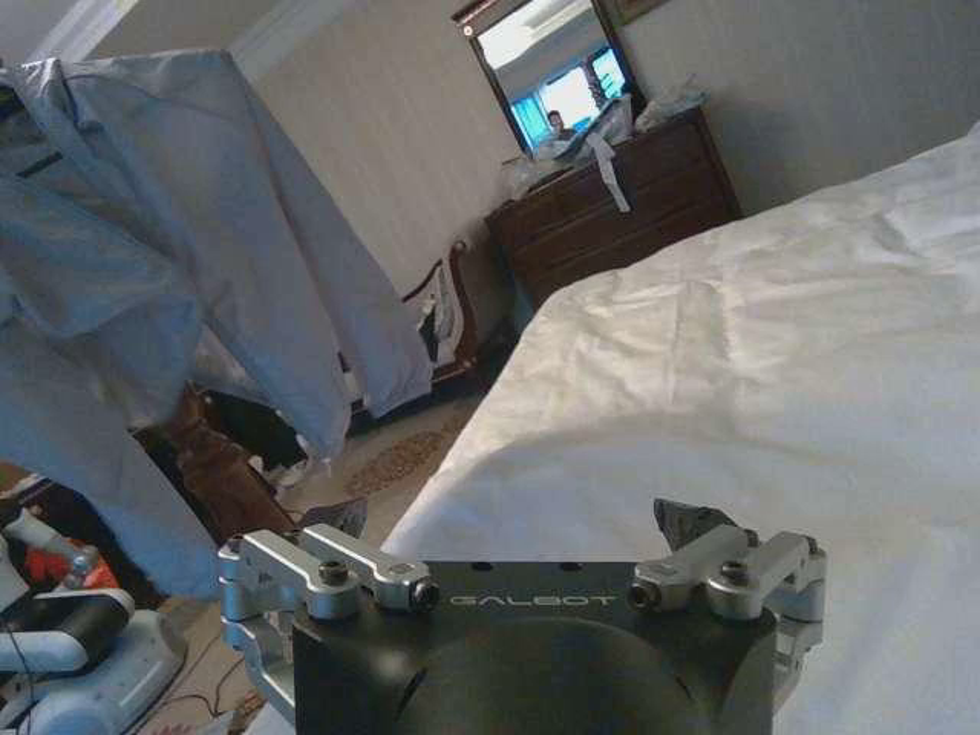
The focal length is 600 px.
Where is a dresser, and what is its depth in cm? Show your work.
Location: (567, 233)
Opposite edges: (504, 256), (720, 161)
Size in the image = √((720 - 504)² + (256 - 161)²) = 236 px
True size ≈ 115.9 cm
Distance from the camera = focal length × true size / size in the image = 600 × 115.9 / 236 = 294.7 cm
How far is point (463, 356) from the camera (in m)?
3.294
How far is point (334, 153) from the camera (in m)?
3.861
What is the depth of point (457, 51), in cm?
337.2
